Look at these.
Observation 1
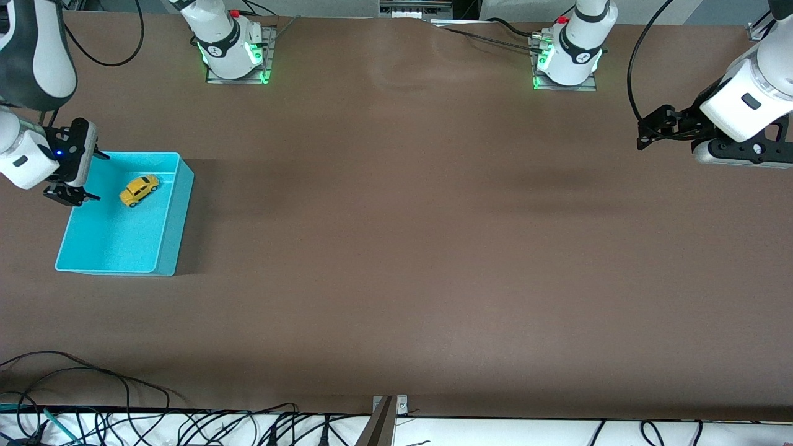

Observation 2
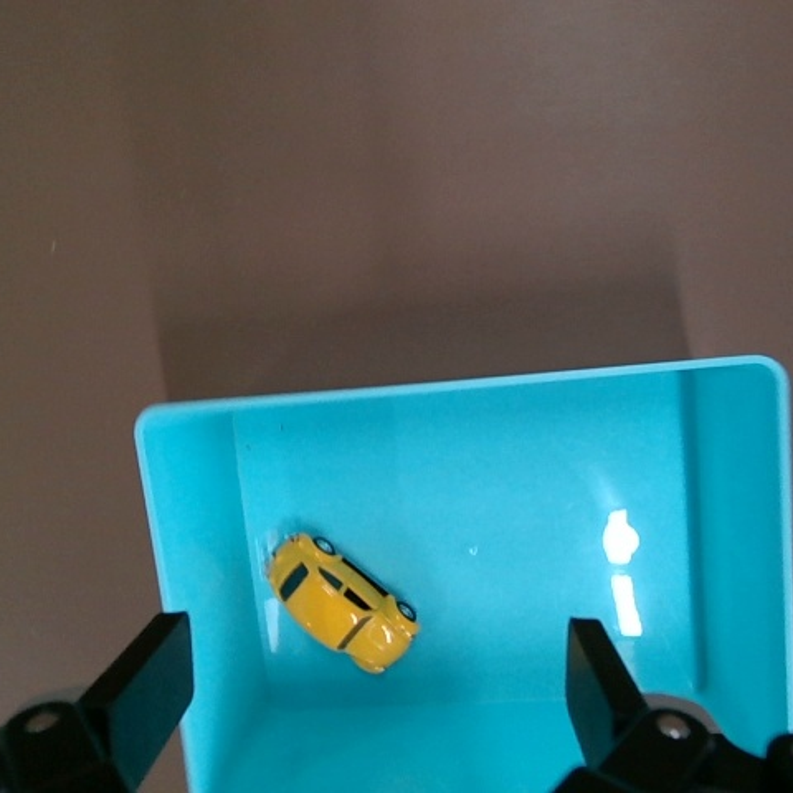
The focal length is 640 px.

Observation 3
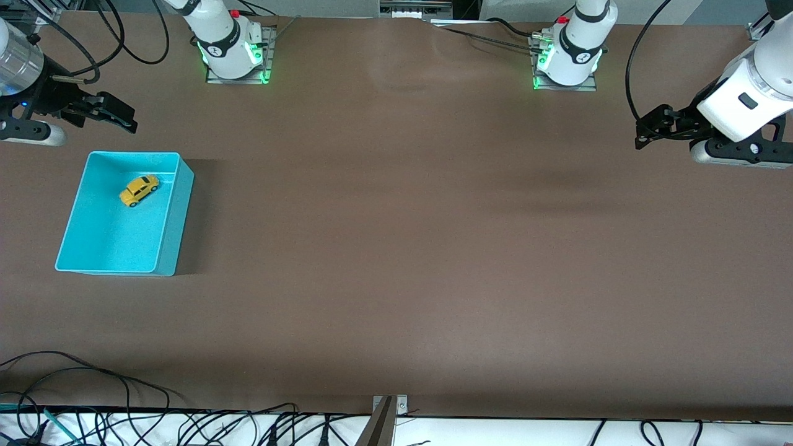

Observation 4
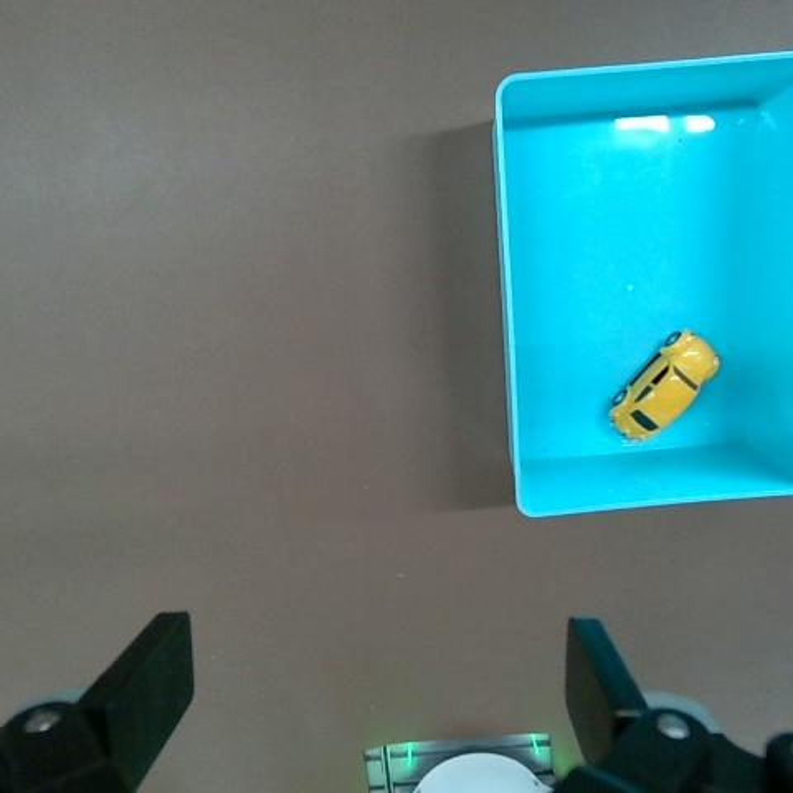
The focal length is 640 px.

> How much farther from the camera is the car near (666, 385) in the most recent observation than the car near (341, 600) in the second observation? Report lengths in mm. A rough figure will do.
146mm
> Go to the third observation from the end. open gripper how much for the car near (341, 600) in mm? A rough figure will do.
about 48mm
